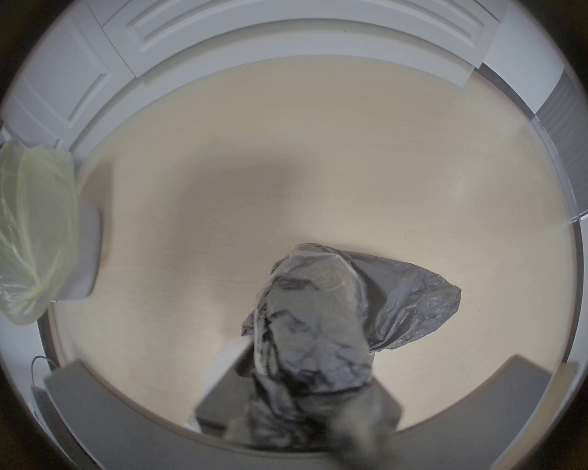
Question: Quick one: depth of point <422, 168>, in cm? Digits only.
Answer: 15.2

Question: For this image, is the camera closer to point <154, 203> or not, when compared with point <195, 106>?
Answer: Yes.

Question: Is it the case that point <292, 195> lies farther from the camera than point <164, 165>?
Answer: No.

